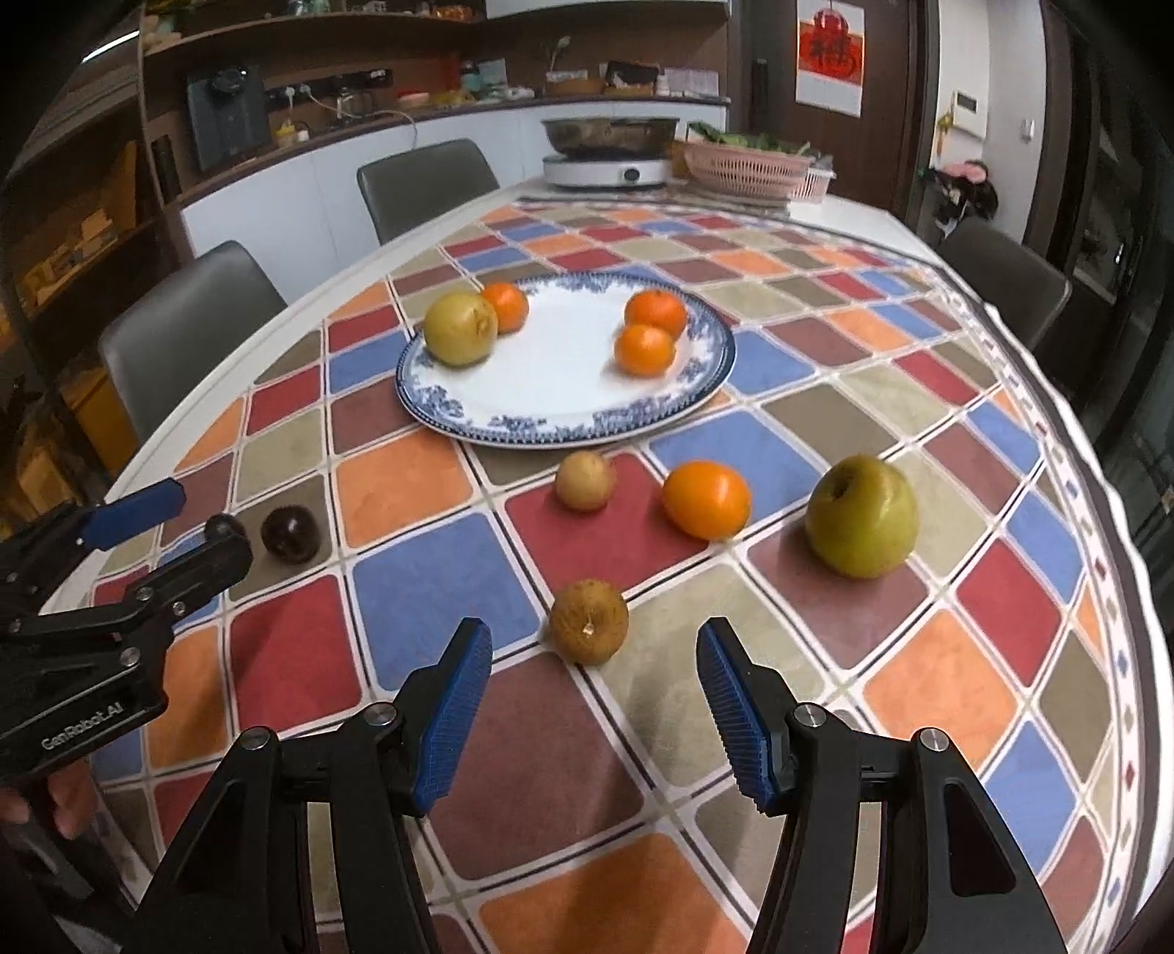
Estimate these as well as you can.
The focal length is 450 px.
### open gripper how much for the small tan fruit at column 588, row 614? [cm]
Close to 2.7 cm.

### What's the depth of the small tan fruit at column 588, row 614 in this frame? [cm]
Roughly 14.2 cm from the viewpoint.

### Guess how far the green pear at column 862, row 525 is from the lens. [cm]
14.5 cm from the camera.

